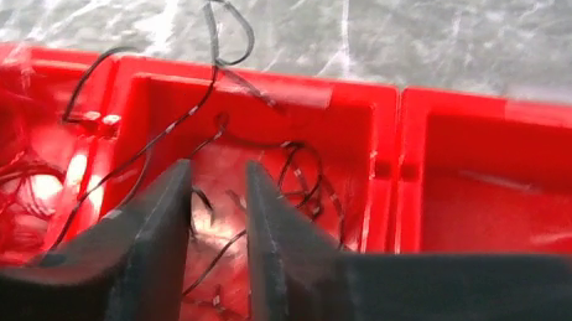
**How far apart are the fingertips and the red tray seen at (498, 101), in inches?**
About 4.6 inches.

